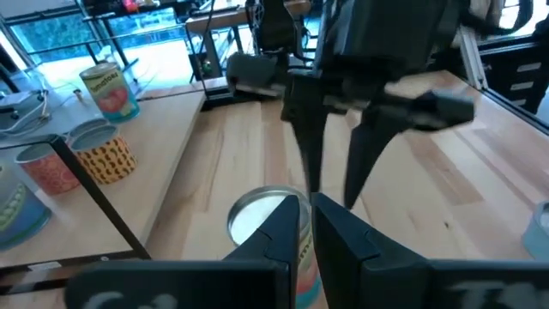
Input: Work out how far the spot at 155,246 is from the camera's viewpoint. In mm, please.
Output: 338
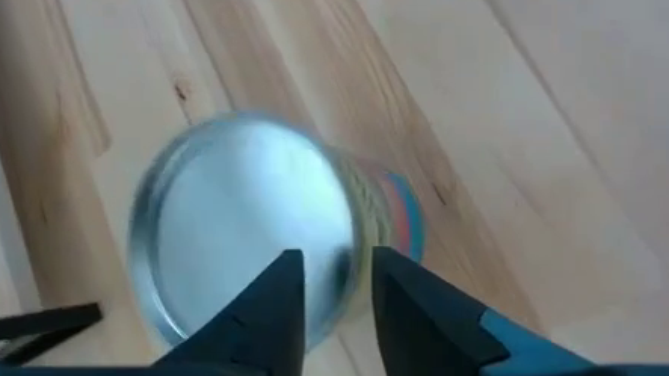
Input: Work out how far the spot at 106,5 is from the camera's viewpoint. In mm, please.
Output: 278
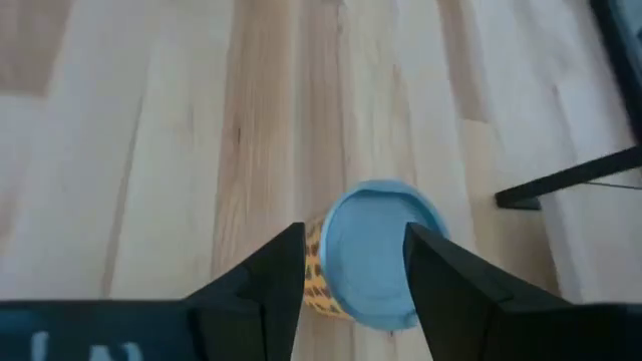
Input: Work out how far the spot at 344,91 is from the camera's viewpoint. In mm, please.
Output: 230
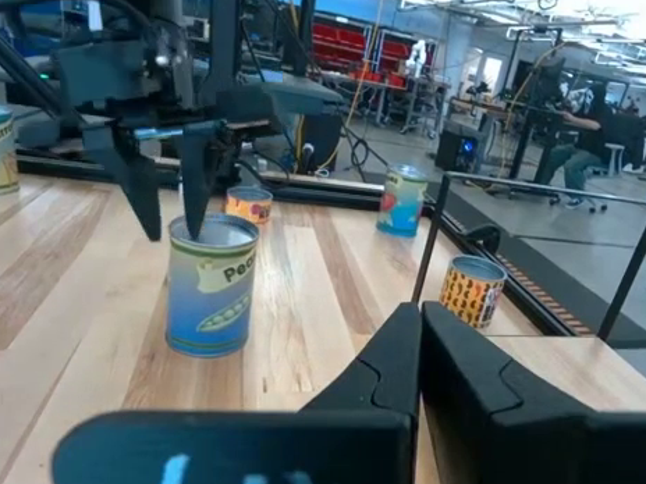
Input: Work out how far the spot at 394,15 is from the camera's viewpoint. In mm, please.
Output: 4107
